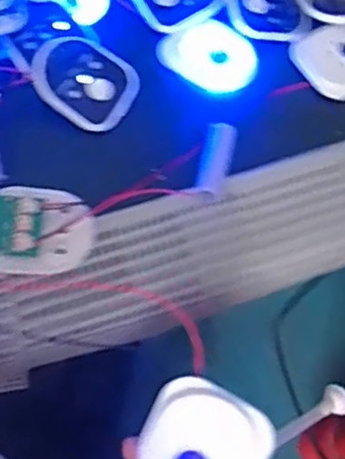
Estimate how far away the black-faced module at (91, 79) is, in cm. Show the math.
Endpoints: (37, 50), (128, 111)
Real size ≈ 6.7 cm
Apparent size = √((128 - 37)² + (111 - 50)²) = 110 px
Focal length ≈ 660 px
Distance = focal length × real size / apparent size = 660 × 6.7 / 110 = 40.2 cm
